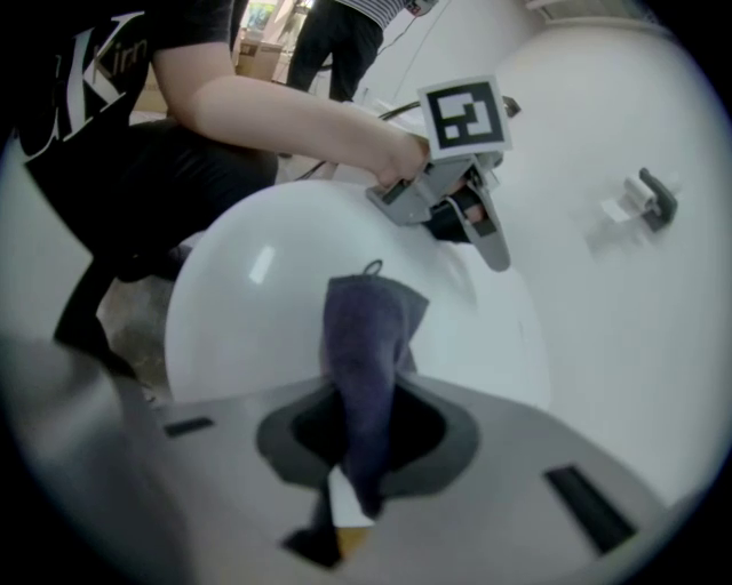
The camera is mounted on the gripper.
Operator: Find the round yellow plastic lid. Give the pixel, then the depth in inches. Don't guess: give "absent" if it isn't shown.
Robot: absent
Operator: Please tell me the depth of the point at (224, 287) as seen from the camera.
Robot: 3.7 inches
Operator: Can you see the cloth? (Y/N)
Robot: Y
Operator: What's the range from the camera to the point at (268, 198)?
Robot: 5.2 inches
